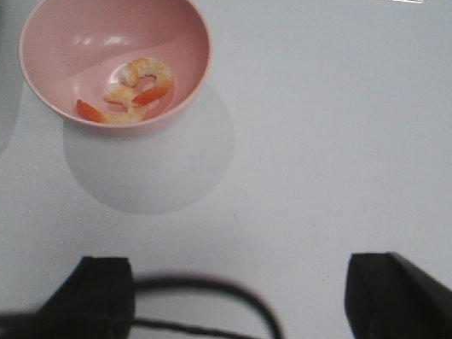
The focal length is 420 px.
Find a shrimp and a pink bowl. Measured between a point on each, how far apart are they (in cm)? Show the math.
Shrimp: at (143, 67), depth ~ 35.1 cm
Pink bowl: at (95, 24), depth ~ 34.2 cm
Difference across the image ~ 4.9 cm
Depth difference = 35.1 - 34.2 = 0.9 cm
Distance = sqrt(difference across the image**2 + depth difference**2) = sqrt(4.9**2 + 0.9**2) = 5.0 cm
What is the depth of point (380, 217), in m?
0.340
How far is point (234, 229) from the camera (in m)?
0.323
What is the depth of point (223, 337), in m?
0.293
